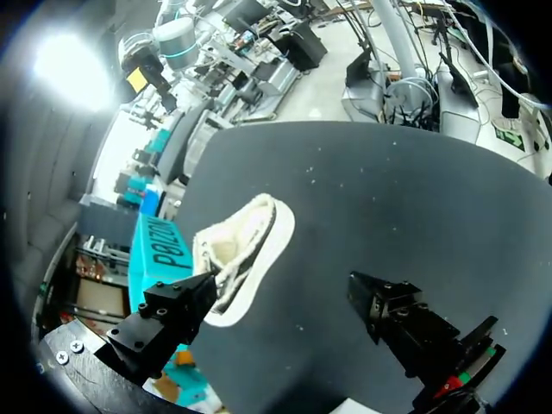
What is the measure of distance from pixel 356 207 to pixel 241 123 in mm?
2311

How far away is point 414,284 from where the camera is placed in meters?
0.15

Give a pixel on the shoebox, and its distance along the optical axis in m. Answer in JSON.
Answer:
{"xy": [159, 252], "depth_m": 0.381}

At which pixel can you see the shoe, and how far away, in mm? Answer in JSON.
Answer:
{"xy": [246, 254], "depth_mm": 232}

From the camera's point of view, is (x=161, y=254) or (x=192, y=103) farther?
(x=192, y=103)

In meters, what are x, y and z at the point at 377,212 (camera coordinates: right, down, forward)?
(0.118, 0.001, 0.203)

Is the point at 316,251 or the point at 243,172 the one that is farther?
the point at 243,172

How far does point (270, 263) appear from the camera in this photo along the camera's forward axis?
0.28m

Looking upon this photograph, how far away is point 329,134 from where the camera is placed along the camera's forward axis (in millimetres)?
284

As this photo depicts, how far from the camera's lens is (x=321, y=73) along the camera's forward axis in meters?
1.50

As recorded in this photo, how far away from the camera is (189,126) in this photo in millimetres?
1173

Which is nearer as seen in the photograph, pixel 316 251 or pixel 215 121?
pixel 316 251

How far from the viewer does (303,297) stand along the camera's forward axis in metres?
0.23

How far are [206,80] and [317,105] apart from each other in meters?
2.86

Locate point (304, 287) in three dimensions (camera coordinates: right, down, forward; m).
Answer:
(0.032, 0.105, 0.236)

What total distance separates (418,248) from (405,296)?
0.451ft

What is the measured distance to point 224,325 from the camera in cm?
28.4

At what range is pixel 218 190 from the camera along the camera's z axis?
470mm

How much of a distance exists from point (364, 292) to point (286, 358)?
0.23m
